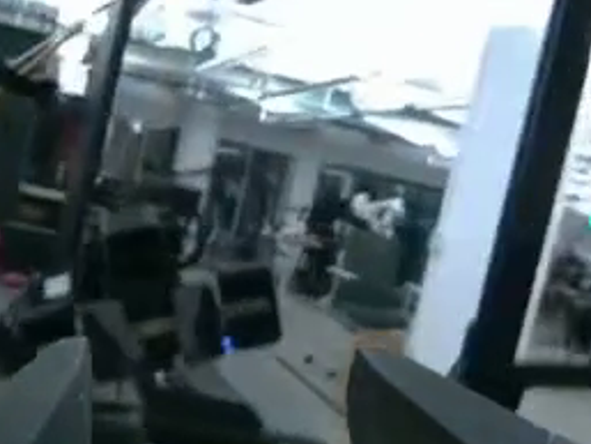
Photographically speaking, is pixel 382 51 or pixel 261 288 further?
pixel 382 51

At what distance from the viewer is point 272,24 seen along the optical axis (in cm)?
460.7

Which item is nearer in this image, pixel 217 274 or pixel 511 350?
pixel 217 274

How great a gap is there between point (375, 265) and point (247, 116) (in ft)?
4.001

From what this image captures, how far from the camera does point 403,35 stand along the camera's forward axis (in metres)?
4.736

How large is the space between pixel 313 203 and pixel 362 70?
86.2cm

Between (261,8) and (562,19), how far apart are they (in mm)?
4111

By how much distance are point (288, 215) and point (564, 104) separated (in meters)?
4.061

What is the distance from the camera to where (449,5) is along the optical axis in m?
4.722

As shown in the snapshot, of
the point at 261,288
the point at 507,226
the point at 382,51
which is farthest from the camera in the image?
the point at 382,51

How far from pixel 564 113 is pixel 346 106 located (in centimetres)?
412.5

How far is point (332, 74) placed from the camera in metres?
4.707

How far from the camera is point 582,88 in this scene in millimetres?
670

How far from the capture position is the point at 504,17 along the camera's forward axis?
4.482 m

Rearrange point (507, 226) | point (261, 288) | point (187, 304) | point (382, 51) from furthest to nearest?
point (382, 51), point (507, 226), point (261, 288), point (187, 304)

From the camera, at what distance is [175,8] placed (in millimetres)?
4489

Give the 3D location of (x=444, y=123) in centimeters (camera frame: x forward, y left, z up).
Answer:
(487.0, -88.8, 60.8)

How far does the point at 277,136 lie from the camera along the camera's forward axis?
15.347ft

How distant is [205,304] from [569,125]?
1.128 feet

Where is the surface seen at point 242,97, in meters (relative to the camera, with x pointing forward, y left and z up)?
(4.626, 0.342, 0.763)

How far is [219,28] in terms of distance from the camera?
179.31 inches

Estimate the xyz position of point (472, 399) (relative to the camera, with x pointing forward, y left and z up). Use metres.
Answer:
(0.090, -0.020, -0.020)
